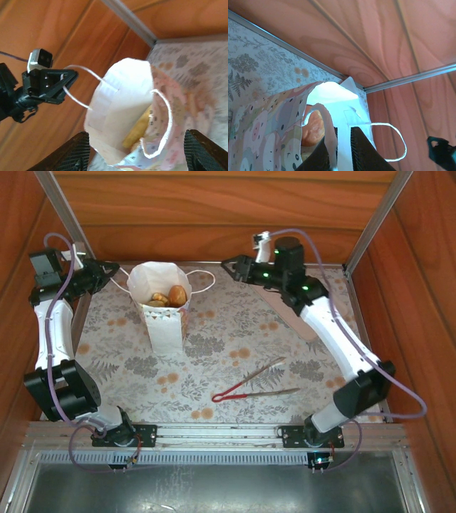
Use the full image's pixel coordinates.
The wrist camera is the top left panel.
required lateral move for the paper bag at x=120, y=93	left
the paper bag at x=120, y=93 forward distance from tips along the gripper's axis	30.0 cm
